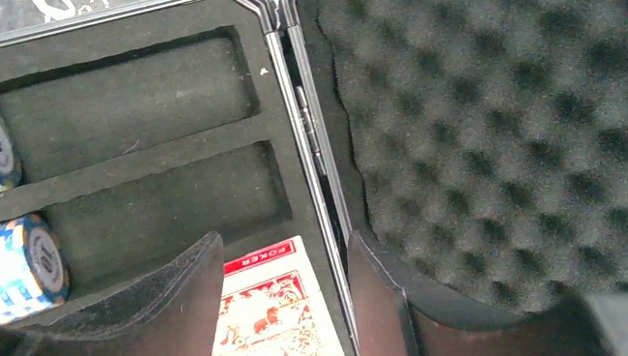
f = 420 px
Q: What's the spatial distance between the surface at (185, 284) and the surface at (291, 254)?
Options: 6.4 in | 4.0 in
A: 4.0 in
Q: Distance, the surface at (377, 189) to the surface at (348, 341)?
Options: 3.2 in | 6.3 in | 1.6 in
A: 3.2 in
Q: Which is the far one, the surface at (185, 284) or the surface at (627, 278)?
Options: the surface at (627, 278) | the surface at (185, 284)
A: the surface at (627, 278)
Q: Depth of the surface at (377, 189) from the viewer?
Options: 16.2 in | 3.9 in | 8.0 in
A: 8.0 in
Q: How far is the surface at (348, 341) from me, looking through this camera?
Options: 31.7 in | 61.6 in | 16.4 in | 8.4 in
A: 8.4 in
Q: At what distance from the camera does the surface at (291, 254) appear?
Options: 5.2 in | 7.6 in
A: 7.6 in
